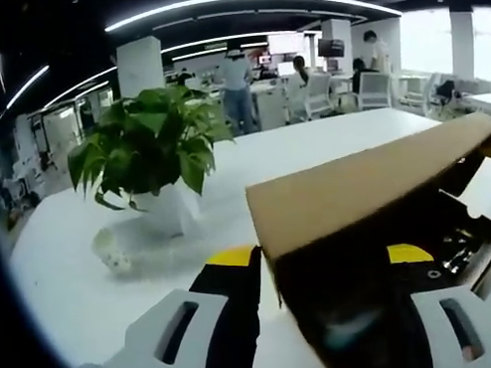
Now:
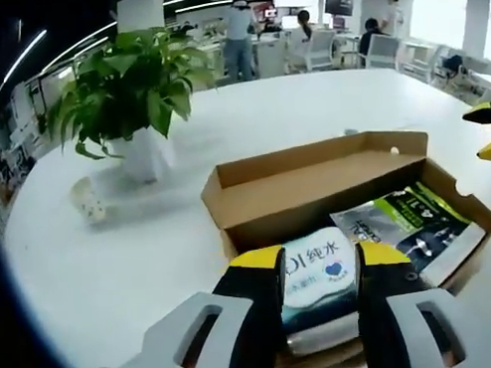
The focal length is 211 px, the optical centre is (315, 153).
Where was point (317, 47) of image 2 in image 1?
[315, 91]
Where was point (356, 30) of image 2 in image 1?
[349, 70]
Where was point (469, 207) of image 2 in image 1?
[481, 227]
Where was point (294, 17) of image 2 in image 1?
[290, 63]
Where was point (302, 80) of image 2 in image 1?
[308, 127]
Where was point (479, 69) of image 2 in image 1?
[472, 90]
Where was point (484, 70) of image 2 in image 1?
[476, 90]
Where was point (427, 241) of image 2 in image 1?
[451, 261]
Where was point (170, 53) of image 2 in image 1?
[190, 109]
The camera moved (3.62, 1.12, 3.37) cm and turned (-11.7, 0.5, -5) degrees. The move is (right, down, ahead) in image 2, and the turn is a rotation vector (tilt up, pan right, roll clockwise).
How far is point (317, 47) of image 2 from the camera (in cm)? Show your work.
In image 1: (315, 91)
Lens distortion: too large to triangulate
Estimated depth ≈ 250.7 cm
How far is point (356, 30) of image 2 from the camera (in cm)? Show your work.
In image 1: (349, 70)
Lens distortion: too large to triangulate
Estimated depth ≈ 530.9 cm
